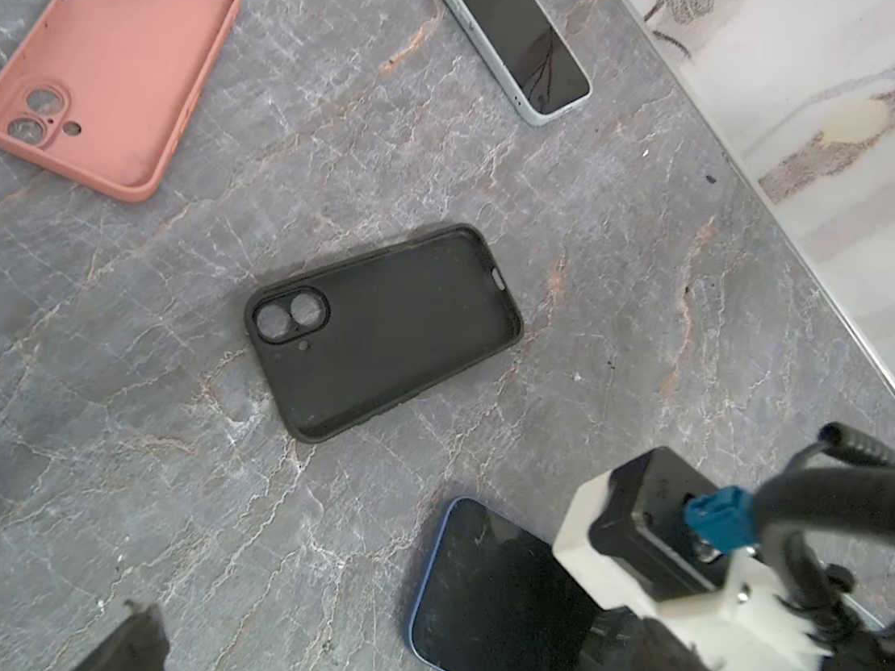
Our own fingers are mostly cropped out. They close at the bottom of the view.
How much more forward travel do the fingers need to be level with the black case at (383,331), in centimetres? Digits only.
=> 19.2
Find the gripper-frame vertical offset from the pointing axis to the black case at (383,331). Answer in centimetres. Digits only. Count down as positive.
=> 4.0
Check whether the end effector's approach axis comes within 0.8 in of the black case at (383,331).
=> no
